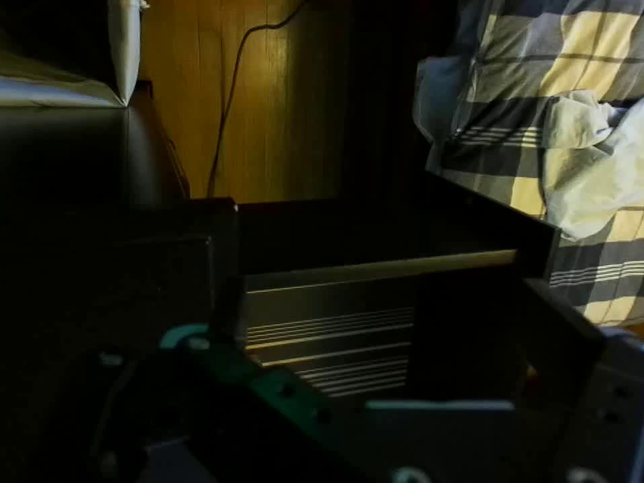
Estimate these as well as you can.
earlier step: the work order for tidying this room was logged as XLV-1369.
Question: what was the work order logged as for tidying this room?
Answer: the work order was logged as XLV-1369.

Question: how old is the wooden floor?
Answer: i can't tell the floor's age from a photo.

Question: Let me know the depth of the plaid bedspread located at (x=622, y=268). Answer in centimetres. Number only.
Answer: 123.7

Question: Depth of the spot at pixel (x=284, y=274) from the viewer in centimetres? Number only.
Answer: 32.3

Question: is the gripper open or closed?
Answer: it looks open, with a wide gap between its jaws.

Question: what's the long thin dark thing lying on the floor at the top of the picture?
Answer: a cable or cord

